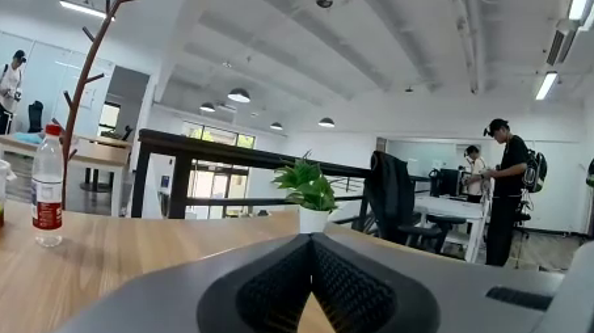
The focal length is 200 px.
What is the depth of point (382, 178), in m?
1.379
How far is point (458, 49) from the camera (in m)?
3.237
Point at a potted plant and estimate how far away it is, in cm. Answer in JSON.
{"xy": [312, 193], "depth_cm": 63.0}
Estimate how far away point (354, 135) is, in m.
6.270
